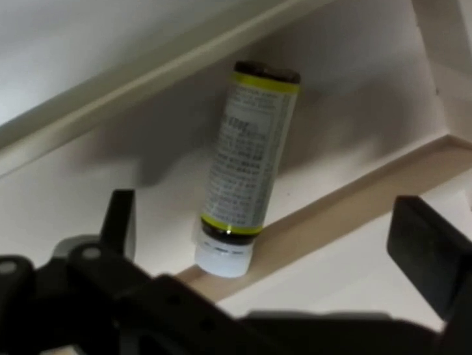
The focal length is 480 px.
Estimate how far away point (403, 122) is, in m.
0.202
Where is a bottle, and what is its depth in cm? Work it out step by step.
Position in the image: (264, 85)
Edge pixels: (219, 276), (269, 66)
Size in pixels = sqrt((269 - 219)**2 + (276 - 66)**2) = 216 px
Real size ~ 8.1 cm
Depth = focal length * real size / size in pixels = 480 * 8.1 / 216 = 18.0 cm
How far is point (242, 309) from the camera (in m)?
0.190
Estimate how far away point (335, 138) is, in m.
0.199
